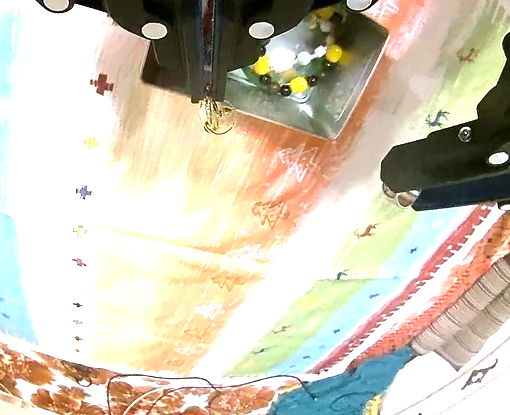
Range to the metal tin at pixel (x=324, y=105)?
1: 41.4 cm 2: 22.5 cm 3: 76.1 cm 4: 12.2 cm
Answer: 2
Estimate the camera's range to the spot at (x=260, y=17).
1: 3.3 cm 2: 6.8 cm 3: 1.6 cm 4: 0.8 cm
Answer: 2
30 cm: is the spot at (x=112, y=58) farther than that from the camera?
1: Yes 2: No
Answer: 2
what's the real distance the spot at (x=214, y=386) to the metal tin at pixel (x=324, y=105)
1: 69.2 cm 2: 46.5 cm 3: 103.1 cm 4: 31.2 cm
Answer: 1
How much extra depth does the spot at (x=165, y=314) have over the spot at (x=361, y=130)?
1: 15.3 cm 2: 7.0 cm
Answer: 1
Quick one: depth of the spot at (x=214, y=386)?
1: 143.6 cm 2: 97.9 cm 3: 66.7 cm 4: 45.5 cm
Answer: 3
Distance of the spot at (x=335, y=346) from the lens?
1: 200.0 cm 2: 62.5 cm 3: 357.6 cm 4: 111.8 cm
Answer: 2
